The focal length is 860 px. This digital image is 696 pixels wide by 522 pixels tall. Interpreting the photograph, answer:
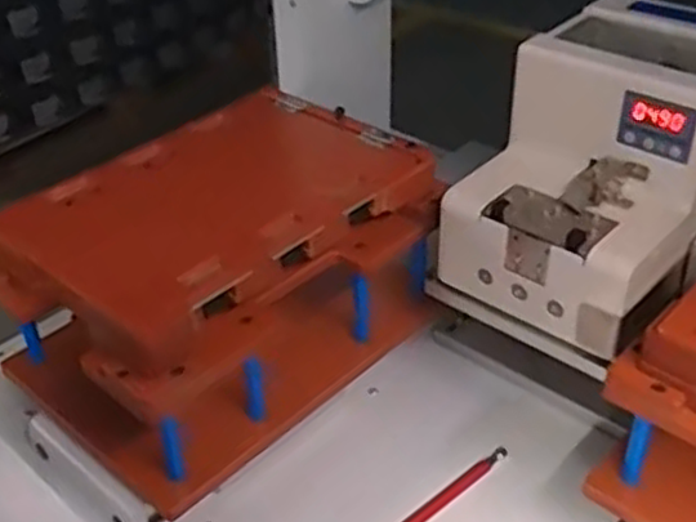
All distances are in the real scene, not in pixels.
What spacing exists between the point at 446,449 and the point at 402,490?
4.6cm

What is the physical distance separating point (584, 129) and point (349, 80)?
1.235ft

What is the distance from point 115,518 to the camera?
0.542 m

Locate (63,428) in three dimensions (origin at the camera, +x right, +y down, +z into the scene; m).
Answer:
(-0.195, 0.115, 0.587)

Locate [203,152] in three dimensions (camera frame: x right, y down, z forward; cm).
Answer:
(-10.1, -7.5, 59.7)

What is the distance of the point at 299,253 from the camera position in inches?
20.74

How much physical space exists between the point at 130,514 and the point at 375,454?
166 millimetres

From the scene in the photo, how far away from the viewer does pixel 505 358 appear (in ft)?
2.195

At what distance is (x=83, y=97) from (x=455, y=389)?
191.1 cm

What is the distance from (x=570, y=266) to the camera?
505 mm

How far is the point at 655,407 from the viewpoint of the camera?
1.460ft

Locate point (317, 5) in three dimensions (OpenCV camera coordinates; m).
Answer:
(-0.027, -0.230, 0.776)

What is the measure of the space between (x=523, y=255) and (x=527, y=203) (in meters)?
0.032

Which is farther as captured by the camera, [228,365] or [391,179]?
[391,179]

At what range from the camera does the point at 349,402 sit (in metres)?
0.636

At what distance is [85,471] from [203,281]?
0.180 m

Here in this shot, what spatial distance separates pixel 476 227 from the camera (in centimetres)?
53.9

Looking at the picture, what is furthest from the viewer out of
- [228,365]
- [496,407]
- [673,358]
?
[496,407]

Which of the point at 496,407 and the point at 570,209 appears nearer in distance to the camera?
the point at 570,209

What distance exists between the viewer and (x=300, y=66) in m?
0.825

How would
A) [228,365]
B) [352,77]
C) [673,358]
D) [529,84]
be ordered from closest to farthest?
[673,358]
[228,365]
[529,84]
[352,77]

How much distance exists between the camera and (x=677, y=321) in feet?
1.448

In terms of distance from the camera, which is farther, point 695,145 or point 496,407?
point 496,407
